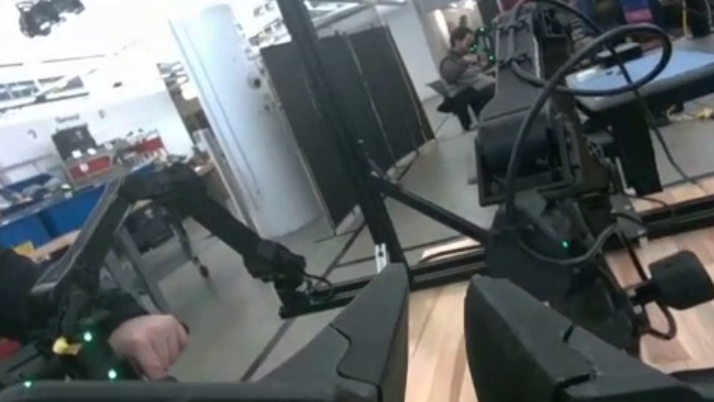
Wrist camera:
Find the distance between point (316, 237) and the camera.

4.672 meters.

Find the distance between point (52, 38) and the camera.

4.503 meters.

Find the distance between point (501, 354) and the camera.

0.079 meters.

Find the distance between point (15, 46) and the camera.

4.397 meters.

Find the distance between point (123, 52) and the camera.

4.735 meters.

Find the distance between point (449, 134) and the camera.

6.007 meters.

